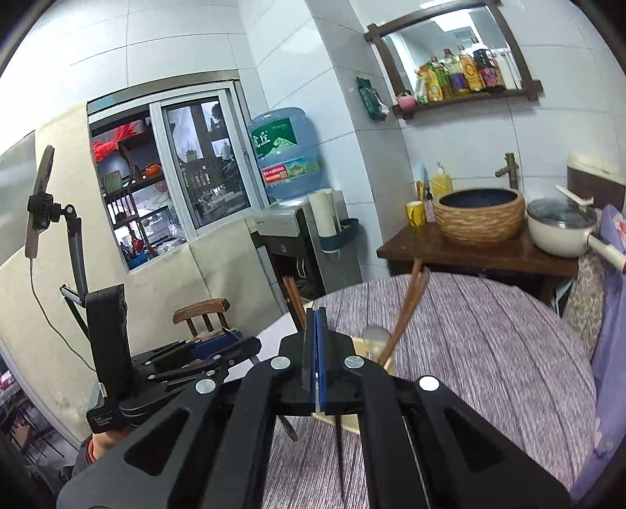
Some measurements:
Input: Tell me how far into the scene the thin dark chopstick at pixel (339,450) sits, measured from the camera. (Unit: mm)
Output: 267 millimetres
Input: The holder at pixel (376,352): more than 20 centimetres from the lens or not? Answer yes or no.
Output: yes
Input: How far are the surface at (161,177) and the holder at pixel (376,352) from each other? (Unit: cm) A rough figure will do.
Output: 118 centimetres
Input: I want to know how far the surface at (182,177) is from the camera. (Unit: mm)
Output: 934 millimetres
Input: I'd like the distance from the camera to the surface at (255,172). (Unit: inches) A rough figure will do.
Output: 45 inches
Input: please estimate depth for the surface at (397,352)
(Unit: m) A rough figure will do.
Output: 0.43 metres
